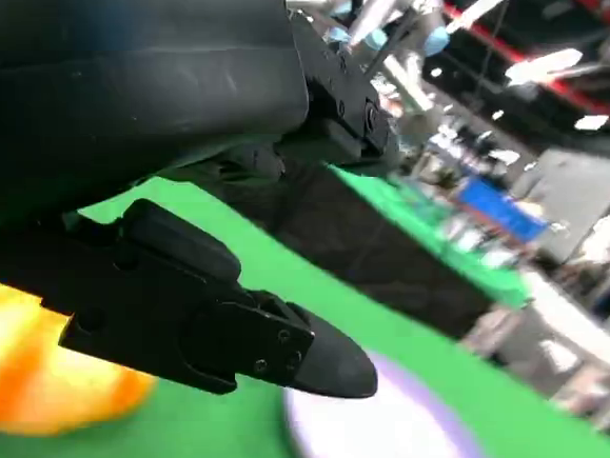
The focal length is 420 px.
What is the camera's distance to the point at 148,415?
24.3 cm

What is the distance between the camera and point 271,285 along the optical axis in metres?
0.490

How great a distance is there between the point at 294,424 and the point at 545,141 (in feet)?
21.613

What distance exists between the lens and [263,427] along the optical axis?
0.283 metres

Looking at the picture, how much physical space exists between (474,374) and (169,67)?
0.630 m

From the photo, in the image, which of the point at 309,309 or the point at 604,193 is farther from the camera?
the point at 604,193

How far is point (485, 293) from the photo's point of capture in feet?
3.525

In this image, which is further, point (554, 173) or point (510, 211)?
point (554, 173)

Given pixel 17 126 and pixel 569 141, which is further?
pixel 569 141

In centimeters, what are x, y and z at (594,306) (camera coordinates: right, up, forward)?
(339.9, -91.8, 471.2)

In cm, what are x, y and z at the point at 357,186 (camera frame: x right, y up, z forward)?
(13.2, 10.6, 104.0)

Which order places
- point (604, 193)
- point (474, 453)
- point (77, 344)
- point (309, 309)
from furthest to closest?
1. point (604, 193)
2. point (309, 309)
3. point (474, 453)
4. point (77, 344)

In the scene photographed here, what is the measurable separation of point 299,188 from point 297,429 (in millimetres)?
825

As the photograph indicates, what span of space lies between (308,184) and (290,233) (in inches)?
5.46

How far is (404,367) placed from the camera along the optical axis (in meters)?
0.482

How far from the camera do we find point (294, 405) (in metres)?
0.283

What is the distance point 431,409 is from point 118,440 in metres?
0.285

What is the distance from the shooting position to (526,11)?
4560mm

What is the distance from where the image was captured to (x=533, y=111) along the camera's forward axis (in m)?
5.691

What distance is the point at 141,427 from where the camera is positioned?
0.766 feet

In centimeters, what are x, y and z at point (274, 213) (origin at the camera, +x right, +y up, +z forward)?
(-7.9, 4.1, 108.8)

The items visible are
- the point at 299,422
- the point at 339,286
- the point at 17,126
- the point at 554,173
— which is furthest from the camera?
the point at 554,173

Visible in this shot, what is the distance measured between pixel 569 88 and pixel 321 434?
665.3 centimetres
